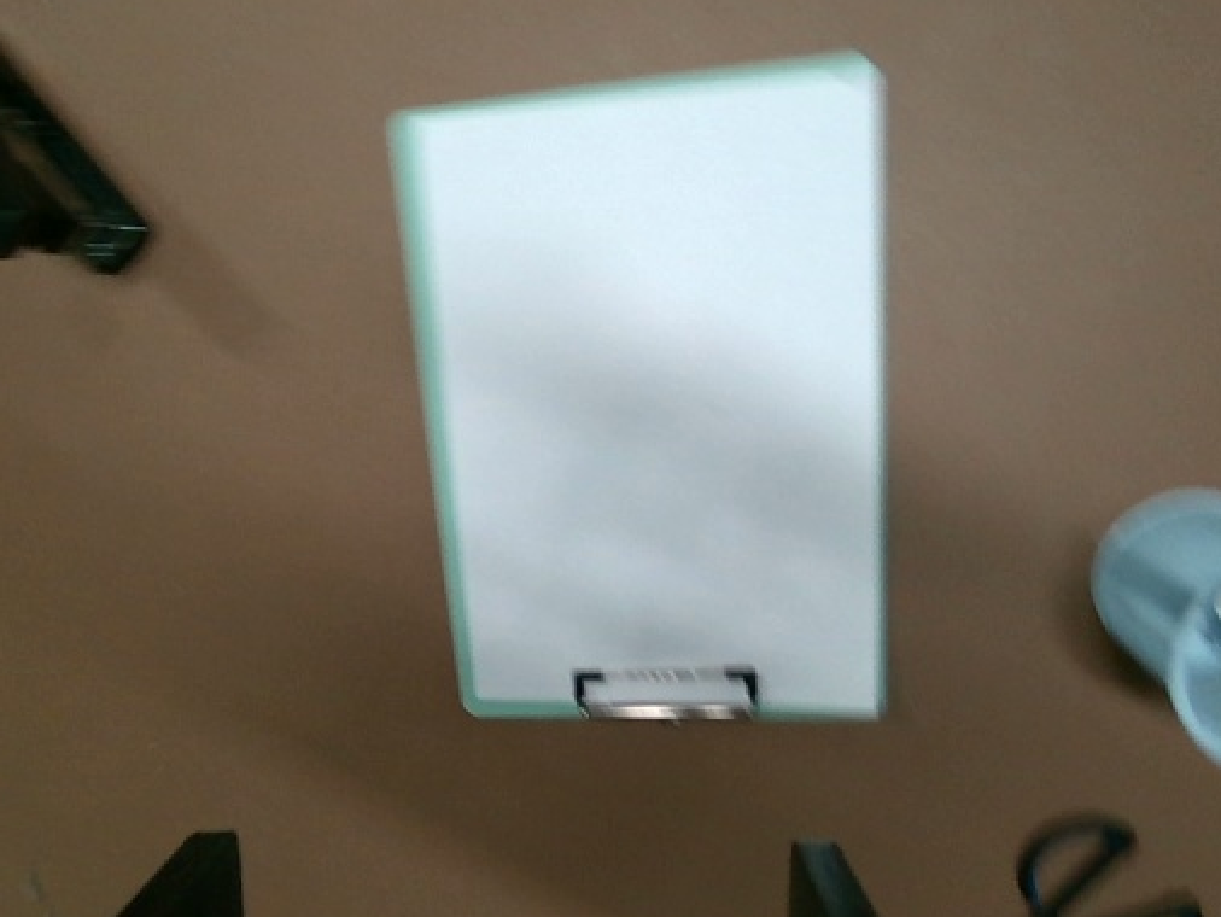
> Determine whether the clipboard at x=645, y=259 is narrower than 320 millimetres.
A) No B) Yes
B)
> Report the depth value at the clipboard at x=645, y=259.
A) 439 millimetres B) 867 millimetres
A)
> What's the depth of the scissors at x=1101, y=838 in this frame?
A) 993 millimetres B) 4502 millimetres C) 466 millimetres D) 2115 millimetres
C)
